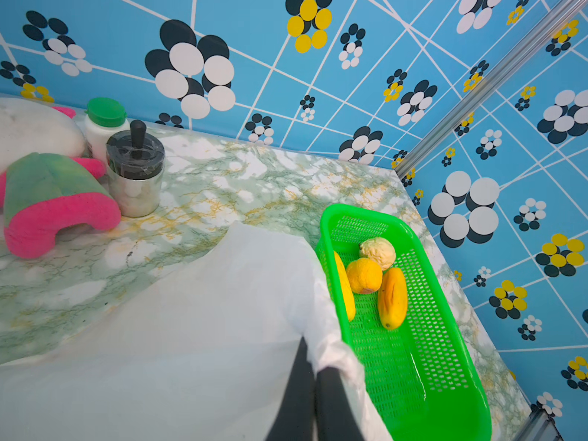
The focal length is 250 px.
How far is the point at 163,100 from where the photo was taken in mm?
500

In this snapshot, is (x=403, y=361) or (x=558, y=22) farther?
(x=558, y=22)

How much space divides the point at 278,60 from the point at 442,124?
0.582 meters

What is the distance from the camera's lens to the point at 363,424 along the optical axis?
82mm

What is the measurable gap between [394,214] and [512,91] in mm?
443

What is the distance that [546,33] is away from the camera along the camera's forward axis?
54.2cm

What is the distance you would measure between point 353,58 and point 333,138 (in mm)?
212

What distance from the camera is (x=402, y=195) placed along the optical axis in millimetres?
812

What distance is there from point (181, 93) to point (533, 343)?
3.226 feet

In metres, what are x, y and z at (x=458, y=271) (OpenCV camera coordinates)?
(0.516, 0.148, 0.752)

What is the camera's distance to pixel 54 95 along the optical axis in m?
0.448

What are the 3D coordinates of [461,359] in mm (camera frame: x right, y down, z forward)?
(298, 228, 434)

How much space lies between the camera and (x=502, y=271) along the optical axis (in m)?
0.655

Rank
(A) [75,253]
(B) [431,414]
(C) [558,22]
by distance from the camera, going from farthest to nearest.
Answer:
(C) [558,22] > (B) [431,414] > (A) [75,253]

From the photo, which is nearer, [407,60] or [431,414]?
[431,414]

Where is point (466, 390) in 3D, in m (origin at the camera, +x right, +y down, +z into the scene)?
(0.292, 0.267, 0.417)

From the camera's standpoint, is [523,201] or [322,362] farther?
[523,201]

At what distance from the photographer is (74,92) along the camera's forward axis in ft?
1.483

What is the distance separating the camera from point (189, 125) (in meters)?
0.557

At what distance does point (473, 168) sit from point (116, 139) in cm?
86.0

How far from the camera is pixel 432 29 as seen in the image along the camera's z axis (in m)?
0.507

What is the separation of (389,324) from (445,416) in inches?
6.01

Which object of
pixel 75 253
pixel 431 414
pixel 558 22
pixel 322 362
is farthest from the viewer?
pixel 558 22
